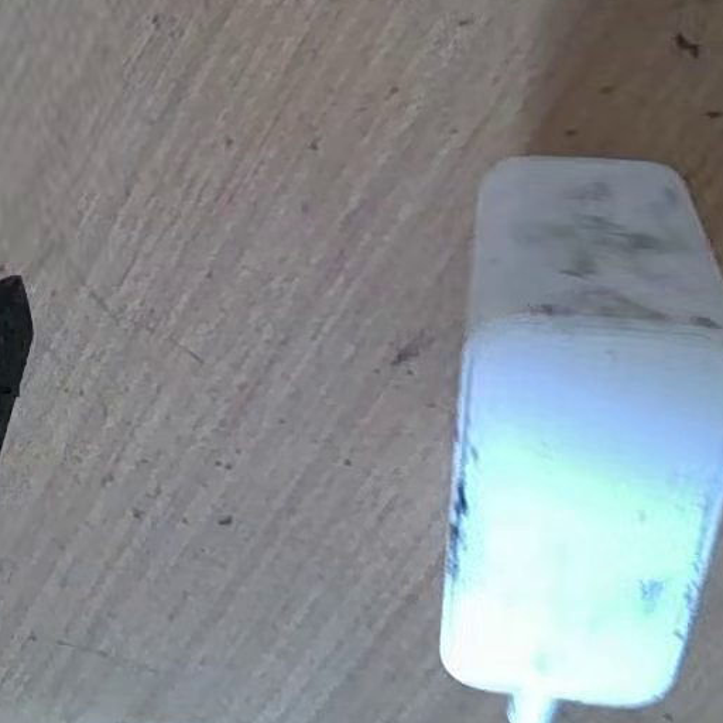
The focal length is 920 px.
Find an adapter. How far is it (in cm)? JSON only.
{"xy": [593, 497], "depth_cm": 9.6}
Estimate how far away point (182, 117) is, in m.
0.14
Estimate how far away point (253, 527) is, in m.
0.16
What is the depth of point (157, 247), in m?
0.15
